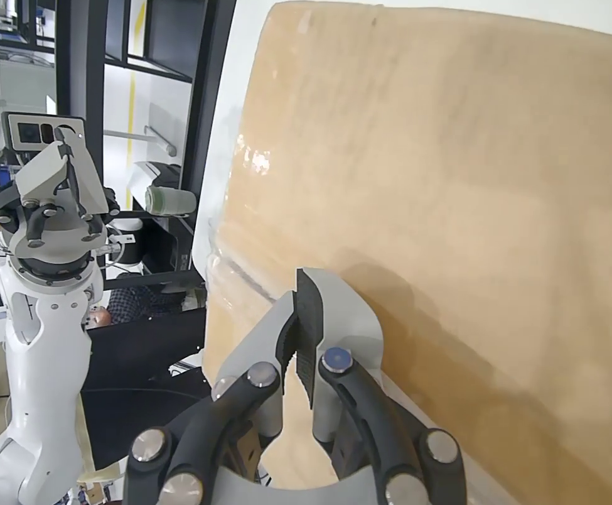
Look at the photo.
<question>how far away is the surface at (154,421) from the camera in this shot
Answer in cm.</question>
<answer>70.3 centimeters</answer>
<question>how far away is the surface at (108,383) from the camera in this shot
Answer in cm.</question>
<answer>67.3 centimeters</answer>
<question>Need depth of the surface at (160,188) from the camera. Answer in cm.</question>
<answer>90.0 centimeters</answer>
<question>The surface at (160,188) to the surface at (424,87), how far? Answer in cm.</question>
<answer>93.7 centimeters</answer>
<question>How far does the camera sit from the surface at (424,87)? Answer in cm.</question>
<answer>9.5 centimeters</answer>
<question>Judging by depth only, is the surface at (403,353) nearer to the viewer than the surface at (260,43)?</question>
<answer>yes</answer>
